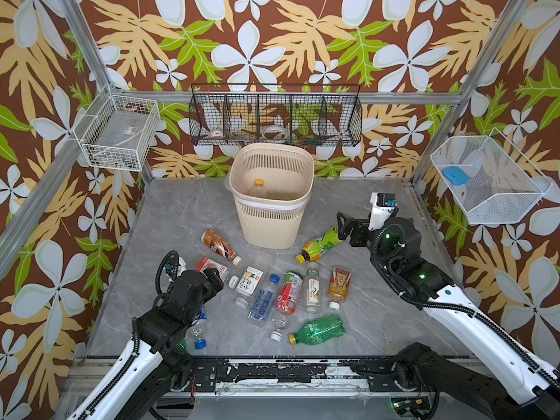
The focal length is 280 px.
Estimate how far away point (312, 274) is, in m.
0.913
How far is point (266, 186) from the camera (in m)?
1.054
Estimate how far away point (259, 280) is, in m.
0.885
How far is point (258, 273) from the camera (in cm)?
89.4
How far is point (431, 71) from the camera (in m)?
0.891
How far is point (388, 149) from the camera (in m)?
1.143
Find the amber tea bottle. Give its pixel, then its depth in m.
(339, 279), 0.876 m
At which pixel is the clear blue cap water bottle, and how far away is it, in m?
(260, 308), 0.821 m
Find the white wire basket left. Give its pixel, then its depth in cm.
(117, 132), 86.3 cm
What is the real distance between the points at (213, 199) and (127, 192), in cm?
33.0
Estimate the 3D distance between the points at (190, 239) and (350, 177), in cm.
74.8
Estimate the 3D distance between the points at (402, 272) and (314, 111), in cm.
62.5
